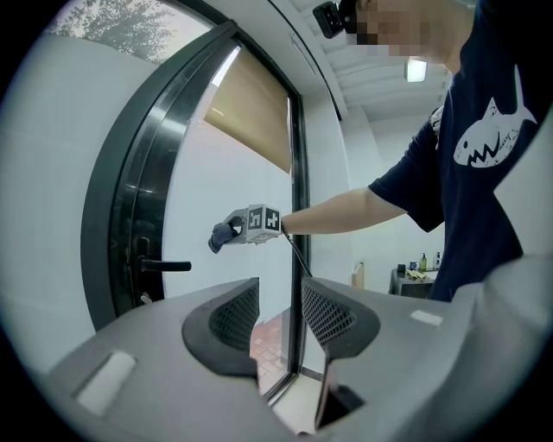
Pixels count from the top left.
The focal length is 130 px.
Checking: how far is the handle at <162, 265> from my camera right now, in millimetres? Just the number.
206

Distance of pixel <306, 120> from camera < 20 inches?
No.

